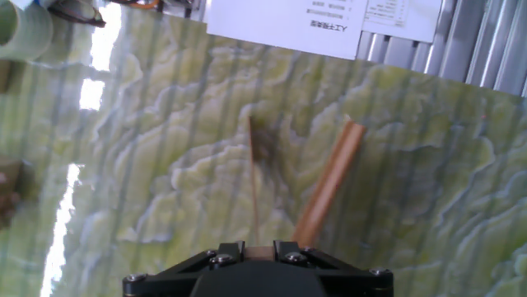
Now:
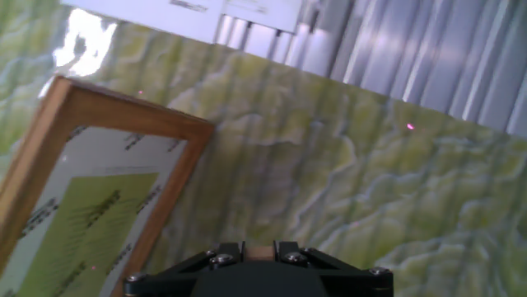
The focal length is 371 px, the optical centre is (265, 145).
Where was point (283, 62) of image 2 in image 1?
[422, 71]
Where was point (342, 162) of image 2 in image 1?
[482, 161]
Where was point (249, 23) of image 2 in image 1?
[387, 37]
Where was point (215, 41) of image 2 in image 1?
[356, 57]
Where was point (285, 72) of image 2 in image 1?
[424, 80]
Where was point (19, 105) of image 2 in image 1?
[174, 129]
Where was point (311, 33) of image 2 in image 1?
[446, 42]
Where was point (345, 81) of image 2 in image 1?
[481, 85]
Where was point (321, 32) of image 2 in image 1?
[455, 41]
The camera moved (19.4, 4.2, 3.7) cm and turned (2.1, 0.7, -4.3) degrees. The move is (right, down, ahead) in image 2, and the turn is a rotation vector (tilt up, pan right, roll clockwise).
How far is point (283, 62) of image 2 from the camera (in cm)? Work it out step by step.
Same point in image 1: (422, 71)
Lens distortion: small
Corrected for the turn = (422, 71) rotated by (-2.1, -0.7, 4.3) degrees = (420, 97)
Parallax in x = 420 - 283 = 137 px
Pixels from centre = 420 - 265 = 155 px
Depth = (focal length * move right - pixels from centre * move ahead) / parallax = (371 * 19.4 - 155 * 3.7) / 137 = (7197.4 - 573.5) / 137 = 6623.9 / 137 = 48.3 cm
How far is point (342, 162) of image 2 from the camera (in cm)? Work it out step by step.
Same point in image 1: (482, 161)
Lens distortion: small
Corrected for the turn = (482, 161) rotated by (-2.1, -0.7, 4.3) degrees = (474, 190)
Parallax in x = 474 - 342 = 132 px
Pixels from centre = 474 - 265 = 209 px
Depth = (focal length * move right - pixels from centre * move ahead) / parallax = (371 * 19.4 - 209 * 3.7) / 132 = (7197.4 - 773.3) / 132 = 6424.1 / 132 = 48.7 cm
